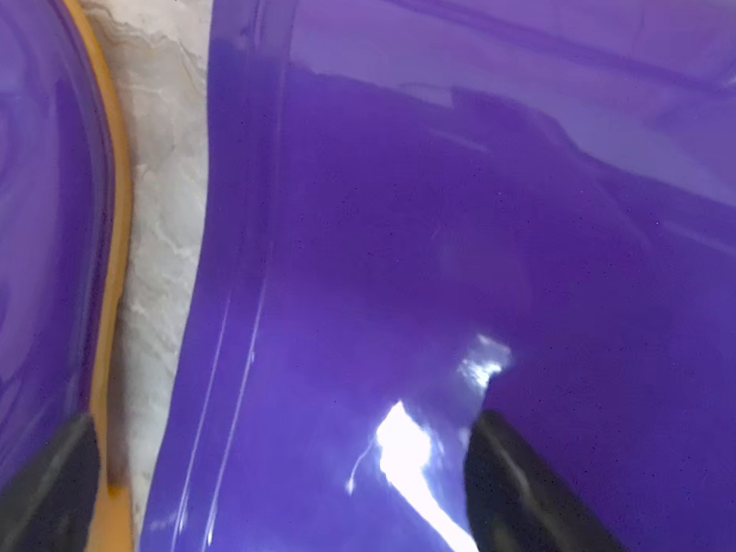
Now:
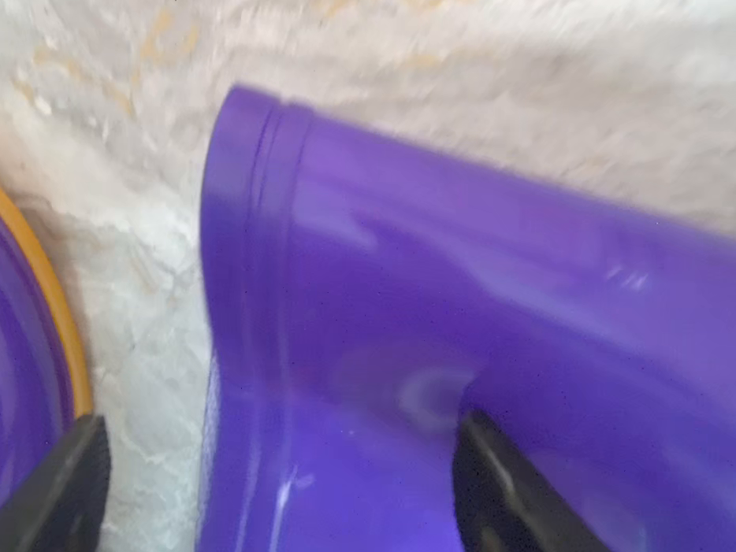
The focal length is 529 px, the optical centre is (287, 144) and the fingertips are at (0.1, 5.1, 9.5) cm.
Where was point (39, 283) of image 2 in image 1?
[96, 79]
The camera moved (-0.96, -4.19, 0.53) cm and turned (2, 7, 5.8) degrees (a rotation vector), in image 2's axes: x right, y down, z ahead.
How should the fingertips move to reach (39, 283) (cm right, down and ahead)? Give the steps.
Match in image 1: (96, 79)
Lens distortion: small
With the camera's turn undone = (96, 79) rotated by (-2, -7, -5.8) degrees = (15, 119)
Shift in y = 119 - 283 = -164 px
Pixels from centre = 119 - 144 = -25 px
Depth = (focal length · move down - pixels from centre · move ahead) / shift = (529 · (-4.19) - (-25) · 0.53) / (-164) = (-2216.51 - (-13.25)) / (-164) = -2203.26 / (-164) = 13.4 cm
Right of the camera ≈ -6.3 cm
Down from the camera ≈ 3.3 cm
From the fingertips = (right, down, depth) - fingertips = (-6.3, 3.3, 13.4) - (0.1, 5.1, 9.5) = (-6.4, -1.8, 3.9) cm
Would the fingertips close on that exact spot? no
